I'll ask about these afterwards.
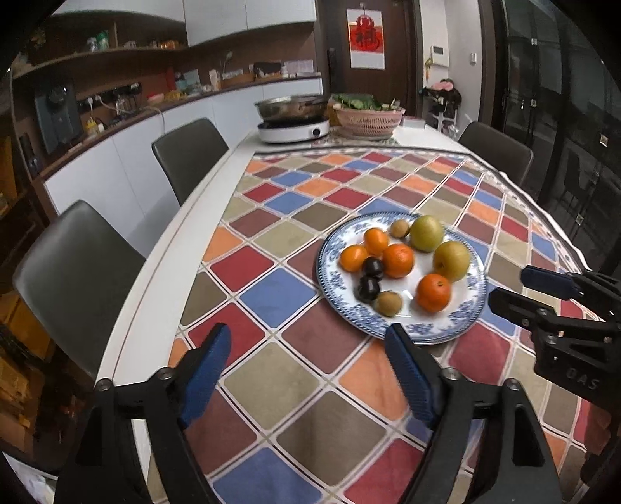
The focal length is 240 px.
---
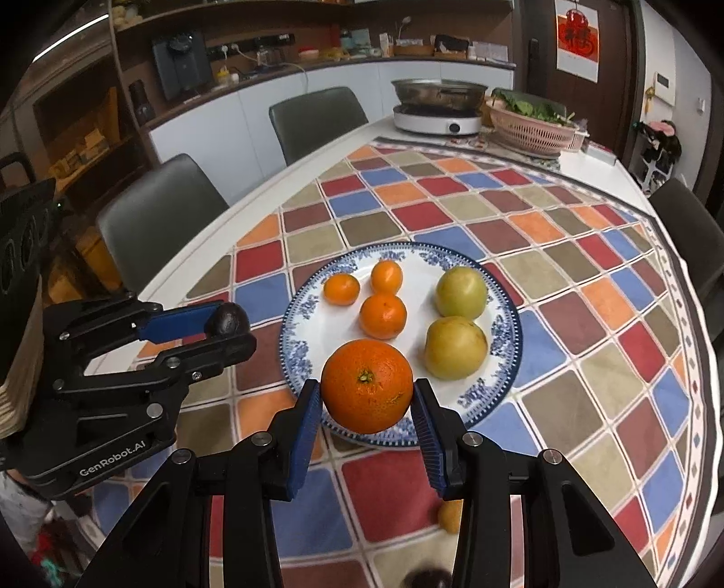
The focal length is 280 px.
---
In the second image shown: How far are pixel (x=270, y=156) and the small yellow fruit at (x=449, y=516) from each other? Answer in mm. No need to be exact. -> 1264 millimetres.
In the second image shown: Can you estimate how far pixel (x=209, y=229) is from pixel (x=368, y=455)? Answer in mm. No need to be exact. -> 443 millimetres.
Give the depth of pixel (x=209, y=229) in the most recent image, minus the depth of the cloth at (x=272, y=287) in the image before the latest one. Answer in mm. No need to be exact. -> 142 millimetres.
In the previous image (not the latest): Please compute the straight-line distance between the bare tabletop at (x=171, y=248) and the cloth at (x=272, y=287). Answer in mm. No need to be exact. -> 213 millimetres.
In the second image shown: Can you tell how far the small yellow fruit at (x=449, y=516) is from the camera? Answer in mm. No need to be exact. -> 135 millimetres.
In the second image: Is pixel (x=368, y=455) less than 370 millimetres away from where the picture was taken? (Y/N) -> Y.
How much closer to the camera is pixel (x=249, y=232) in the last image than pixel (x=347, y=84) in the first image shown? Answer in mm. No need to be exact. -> 1372 millimetres.
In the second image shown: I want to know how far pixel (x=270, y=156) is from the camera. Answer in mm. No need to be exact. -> 1010 millimetres.
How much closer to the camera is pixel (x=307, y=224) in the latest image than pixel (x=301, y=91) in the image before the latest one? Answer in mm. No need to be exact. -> 1103 millimetres.
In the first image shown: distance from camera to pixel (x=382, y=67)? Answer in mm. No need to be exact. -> 1607 millimetres.
